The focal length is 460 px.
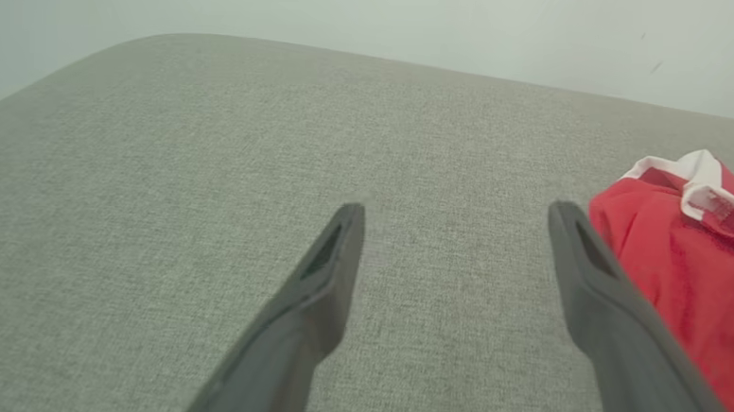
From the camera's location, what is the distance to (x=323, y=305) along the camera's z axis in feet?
0.278

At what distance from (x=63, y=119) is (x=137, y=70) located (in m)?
0.092

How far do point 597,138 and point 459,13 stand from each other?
1.087 ft

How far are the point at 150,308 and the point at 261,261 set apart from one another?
5.0 cm

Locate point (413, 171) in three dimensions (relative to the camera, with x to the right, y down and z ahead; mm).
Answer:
(30, -22, 288)

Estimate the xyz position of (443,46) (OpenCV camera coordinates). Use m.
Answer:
(0.106, -0.222, 0.621)

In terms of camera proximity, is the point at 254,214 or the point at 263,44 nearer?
the point at 254,214

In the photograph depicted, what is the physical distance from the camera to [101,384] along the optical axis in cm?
19.0

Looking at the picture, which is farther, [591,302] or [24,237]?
[24,237]

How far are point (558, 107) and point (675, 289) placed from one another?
25.9 cm

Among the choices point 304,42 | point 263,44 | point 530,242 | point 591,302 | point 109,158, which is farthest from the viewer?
point 304,42

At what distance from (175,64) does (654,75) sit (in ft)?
1.928

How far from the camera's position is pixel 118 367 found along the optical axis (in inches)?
7.70

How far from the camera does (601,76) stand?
593 millimetres

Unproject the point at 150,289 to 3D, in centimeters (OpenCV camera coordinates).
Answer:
(-9.6, 3.8, 22.3)

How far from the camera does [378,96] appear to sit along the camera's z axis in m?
0.375

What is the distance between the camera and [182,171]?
11.36 inches

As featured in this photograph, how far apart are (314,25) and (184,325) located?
52.4cm

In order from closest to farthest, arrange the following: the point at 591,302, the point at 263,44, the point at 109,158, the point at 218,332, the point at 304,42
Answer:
the point at 591,302
the point at 218,332
the point at 109,158
the point at 263,44
the point at 304,42

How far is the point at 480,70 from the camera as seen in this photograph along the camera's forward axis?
0.627 metres

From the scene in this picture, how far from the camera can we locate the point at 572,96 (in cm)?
41.7

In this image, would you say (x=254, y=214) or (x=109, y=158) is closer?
(x=254, y=214)

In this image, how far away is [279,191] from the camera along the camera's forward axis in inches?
10.76
